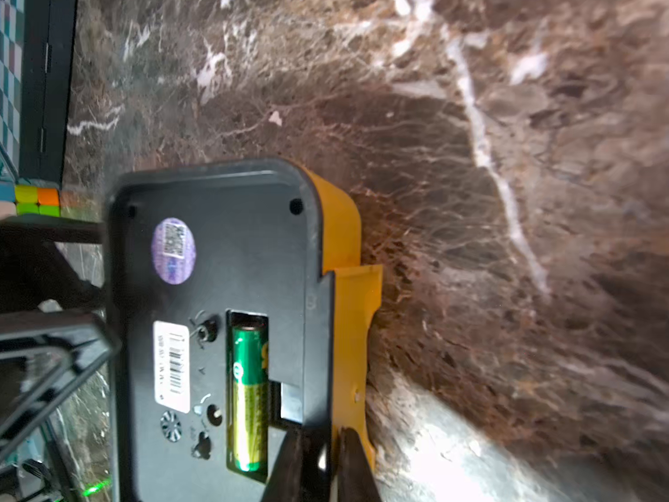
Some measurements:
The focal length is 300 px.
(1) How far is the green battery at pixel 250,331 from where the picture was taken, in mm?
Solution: 102 millimeters
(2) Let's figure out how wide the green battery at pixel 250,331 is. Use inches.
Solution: 0.5 inches
